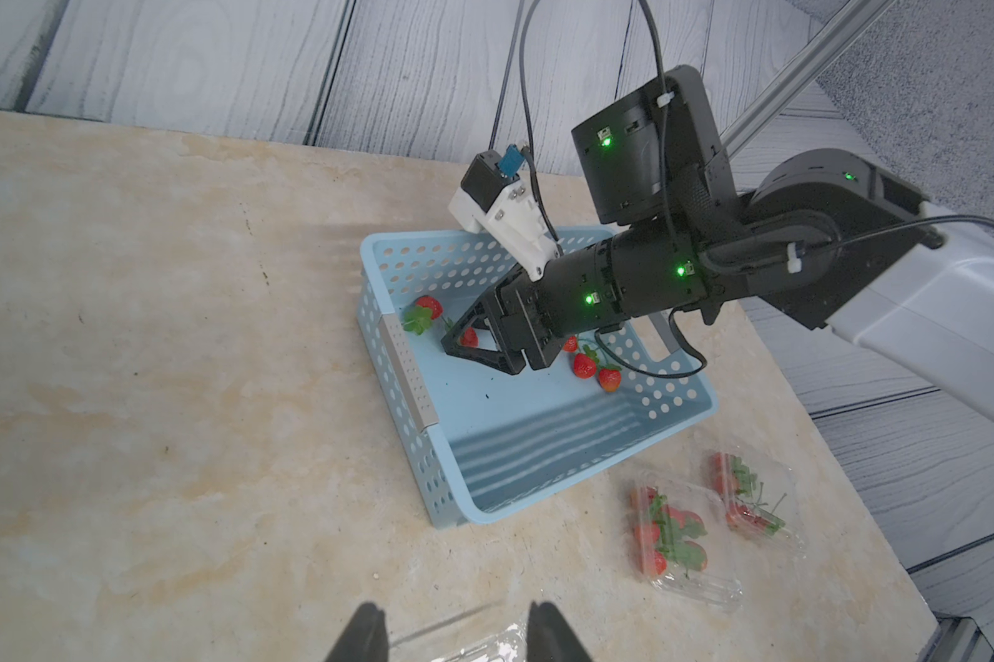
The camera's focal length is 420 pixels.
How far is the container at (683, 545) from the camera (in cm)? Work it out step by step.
Real span ≈ 9.9 cm
Edges: (671, 592), (704, 487)
Apparent span = √((704 - 671)² + (592 - 487)²) = 110 px
Depth = focal length × real span / apparent span = 420 × 9.9 / 110 = 37.8 cm
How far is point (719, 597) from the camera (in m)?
0.363
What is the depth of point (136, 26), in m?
0.320
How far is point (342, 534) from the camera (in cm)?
29.1
